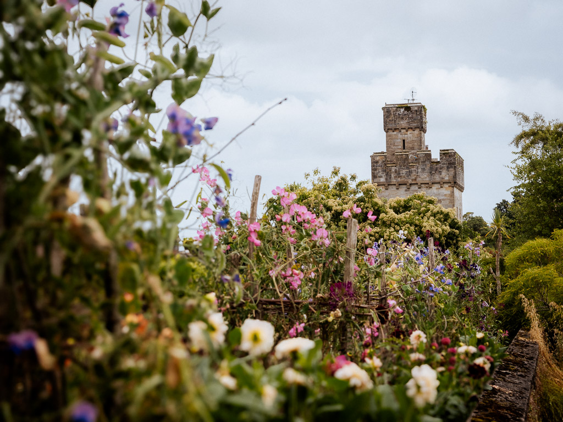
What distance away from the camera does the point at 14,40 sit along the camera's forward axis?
73 centimetres

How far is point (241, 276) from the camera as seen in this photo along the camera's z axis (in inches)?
94.8

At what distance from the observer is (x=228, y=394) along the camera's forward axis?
31.2 inches

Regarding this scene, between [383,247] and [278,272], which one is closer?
[278,272]

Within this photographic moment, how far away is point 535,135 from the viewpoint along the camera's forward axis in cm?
1761

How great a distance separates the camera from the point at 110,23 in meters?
1.20

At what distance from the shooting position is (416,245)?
547cm

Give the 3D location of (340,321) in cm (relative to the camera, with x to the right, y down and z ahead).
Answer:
(31, 58, 249)

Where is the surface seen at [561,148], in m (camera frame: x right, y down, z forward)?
(9.38, -2.11, 15.87)

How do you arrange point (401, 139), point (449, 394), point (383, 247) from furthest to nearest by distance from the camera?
1. point (401, 139)
2. point (383, 247)
3. point (449, 394)

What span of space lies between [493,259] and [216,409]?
9.65 meters

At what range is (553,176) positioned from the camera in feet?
48.2

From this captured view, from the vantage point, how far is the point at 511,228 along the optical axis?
1788 centimetres

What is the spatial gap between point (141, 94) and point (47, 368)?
0.54 m

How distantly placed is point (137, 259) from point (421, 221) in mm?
18046

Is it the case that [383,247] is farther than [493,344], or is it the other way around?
[383,247]

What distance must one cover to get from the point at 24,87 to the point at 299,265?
2286mm

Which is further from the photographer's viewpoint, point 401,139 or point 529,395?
point 401,139

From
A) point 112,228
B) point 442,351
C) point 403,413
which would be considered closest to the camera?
point 112,228

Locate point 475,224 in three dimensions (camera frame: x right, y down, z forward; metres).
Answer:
(12.71, 0.88, 31.09)

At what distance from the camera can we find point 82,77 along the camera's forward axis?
89cm

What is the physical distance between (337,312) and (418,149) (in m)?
21.8

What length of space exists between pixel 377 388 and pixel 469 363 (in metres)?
1.21
